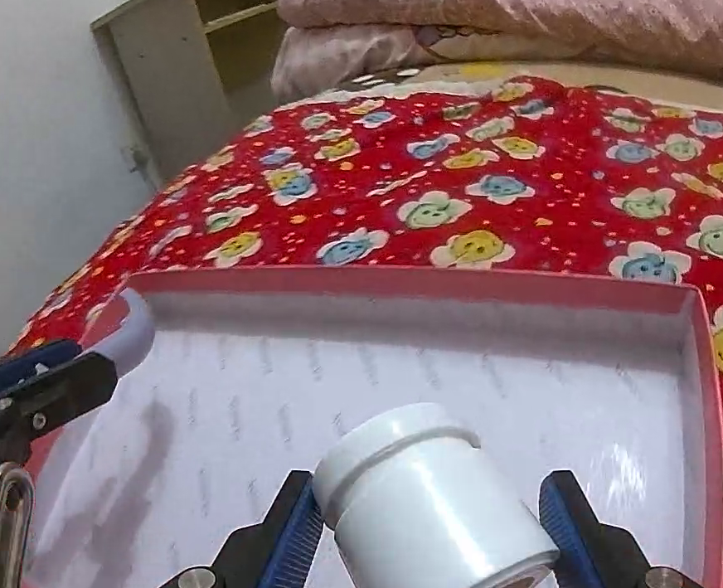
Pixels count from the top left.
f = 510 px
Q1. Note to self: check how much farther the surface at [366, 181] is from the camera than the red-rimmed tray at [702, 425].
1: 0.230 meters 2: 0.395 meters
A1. 1

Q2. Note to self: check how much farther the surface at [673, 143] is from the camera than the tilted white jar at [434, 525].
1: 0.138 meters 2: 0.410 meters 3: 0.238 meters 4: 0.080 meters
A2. 3

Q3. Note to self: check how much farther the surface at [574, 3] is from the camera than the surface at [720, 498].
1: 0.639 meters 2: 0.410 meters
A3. 2

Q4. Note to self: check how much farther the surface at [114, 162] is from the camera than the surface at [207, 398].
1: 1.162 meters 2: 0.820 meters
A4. 1

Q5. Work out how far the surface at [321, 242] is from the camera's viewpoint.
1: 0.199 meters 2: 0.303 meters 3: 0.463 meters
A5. 2

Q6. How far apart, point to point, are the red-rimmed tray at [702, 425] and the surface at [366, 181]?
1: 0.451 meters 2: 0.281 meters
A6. 2

